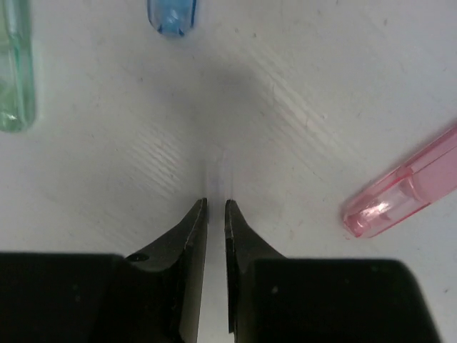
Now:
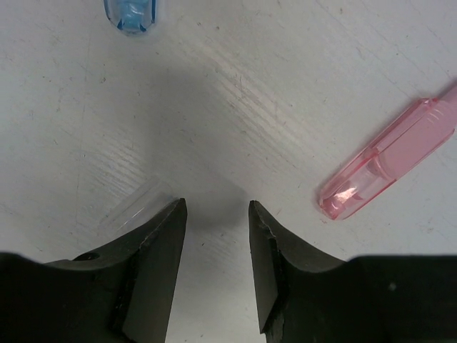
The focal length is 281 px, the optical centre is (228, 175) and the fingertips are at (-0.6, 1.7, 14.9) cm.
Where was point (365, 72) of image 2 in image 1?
[406, 88]
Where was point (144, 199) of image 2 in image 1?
[168, 196]
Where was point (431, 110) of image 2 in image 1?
out of view
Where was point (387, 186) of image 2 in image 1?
[419, 209]
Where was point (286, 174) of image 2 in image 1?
[312, 186]
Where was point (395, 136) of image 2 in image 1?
[433, 158]
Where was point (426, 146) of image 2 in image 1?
out of view
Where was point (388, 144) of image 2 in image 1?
[424, 165]
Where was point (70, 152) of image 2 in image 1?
[104, 146]
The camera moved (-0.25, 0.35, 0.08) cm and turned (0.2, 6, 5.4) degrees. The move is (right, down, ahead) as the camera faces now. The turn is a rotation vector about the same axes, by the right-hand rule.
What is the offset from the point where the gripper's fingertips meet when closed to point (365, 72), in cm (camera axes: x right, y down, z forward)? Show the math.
In image 1: (406, 88)
Lens distortion: small
Corrected for the turn = (406, 88) rotated by (-0.2, -6, -5.4) degrees = (359, 80)
Disparity in y = 80 - 72 = 8 px, too small to triangulate
Estimated depth ≈ 14.6 cm
Right of the camera = (x - centre x) × depth / focal length = (365 - 228) × 14.6 / 281 = 7.1 cm
Down from the camera = (y - centre y) × depth / focal length = (72 - 175) × 14.6 / 281 = -5.4 cm
Offset = (right, down, depth) - fingertips = (7.1, -5.4, 14.6) - (-0.6, 1.7, 14.9) = (7.7, -7.1, -0.3) cm
Between the fingers? no
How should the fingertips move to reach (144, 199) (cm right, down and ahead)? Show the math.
In image 1: (168, 196)
Lens distortion: small
Corrected for the turn = (168, 196) rotated by (-0.2, -6, -5.4) degrees = (139, 205)
Disparity in y = 205 - 199 = 6 px, too small to triangulate
Estimated depth ≈ 14.9 cm
Right of the camera = (x - centre x) × depth / focal length = (144 - 228) × 14.9 / 281 = -4.5 cm
Down from the camera = (y - centre y) × depth / focal length = (199 - 175) × 14.9 / 281 = 1.3 cm
Offset = (right, down, depth) - fingertips = (-4.5, 1.3, 14.9) - (-0.6, 1.7, 14.9) = (-3.9, -0.4, 0.0) cm
Between the fingers? maybe
